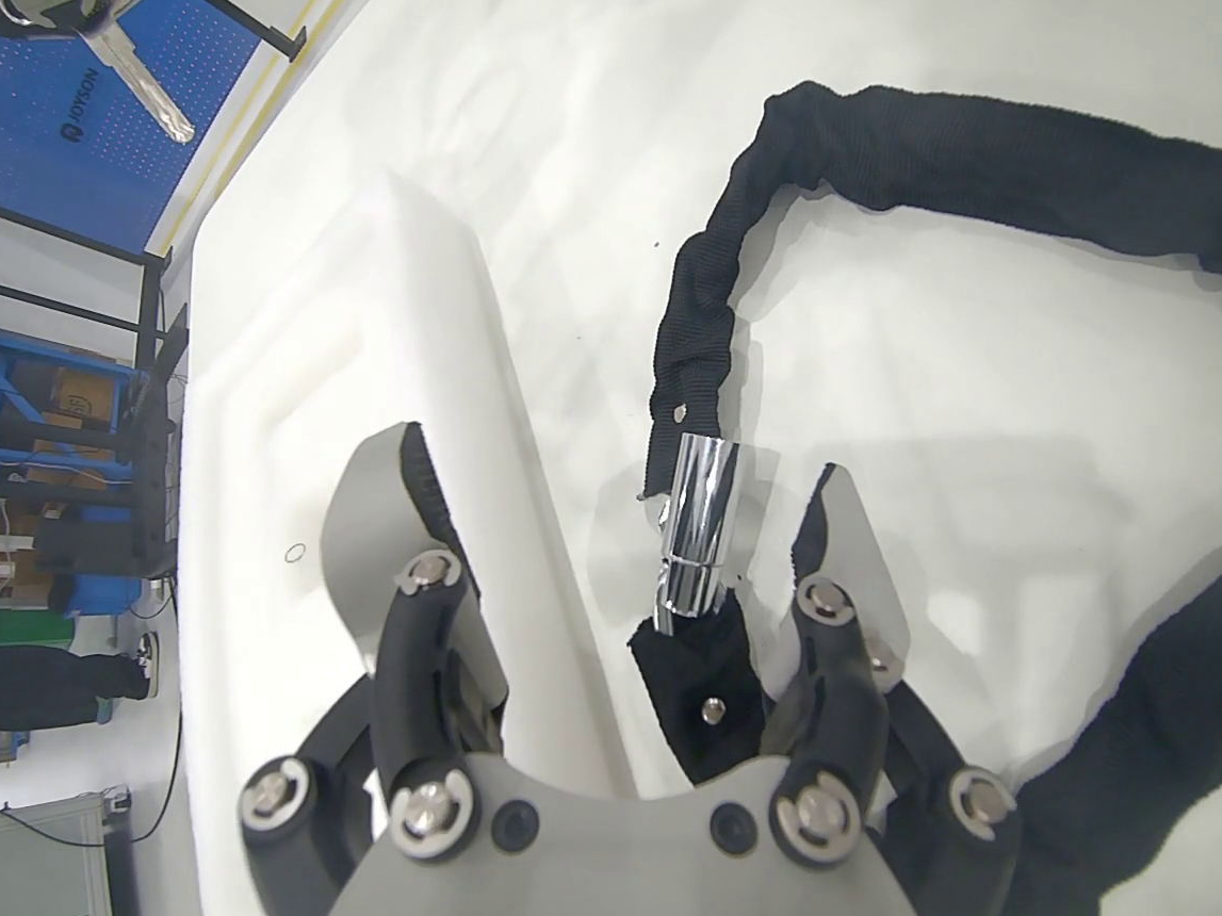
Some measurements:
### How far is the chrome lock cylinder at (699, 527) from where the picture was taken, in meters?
0.137 m or so.

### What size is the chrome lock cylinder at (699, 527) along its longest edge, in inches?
Maybe 1.9 in.

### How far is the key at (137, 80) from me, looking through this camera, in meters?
Roughly 0.133 m.

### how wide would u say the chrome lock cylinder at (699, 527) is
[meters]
About 0.019 m, judging by the image.

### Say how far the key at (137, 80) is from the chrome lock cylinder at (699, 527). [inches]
Looks like 8.2 in.

